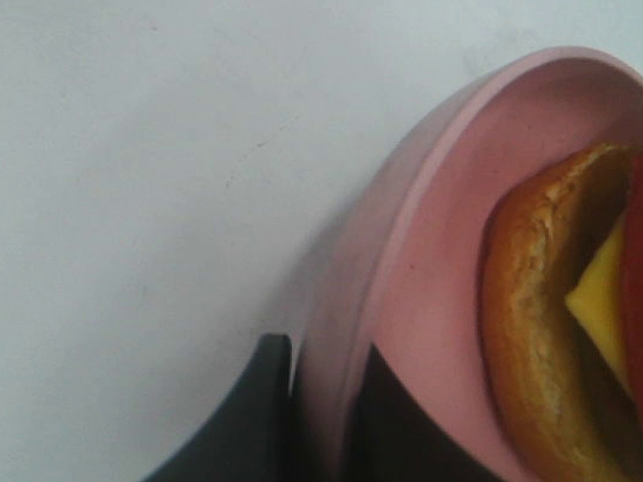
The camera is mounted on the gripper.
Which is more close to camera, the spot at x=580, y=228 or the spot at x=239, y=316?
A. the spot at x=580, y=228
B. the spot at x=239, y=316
A. the spot at x=580, y=228
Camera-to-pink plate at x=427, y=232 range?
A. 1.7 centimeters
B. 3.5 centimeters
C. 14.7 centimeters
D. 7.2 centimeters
C. 14.7 centimeters
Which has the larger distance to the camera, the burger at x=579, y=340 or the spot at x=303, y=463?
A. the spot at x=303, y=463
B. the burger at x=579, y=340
B. the burger at x=579, y=340
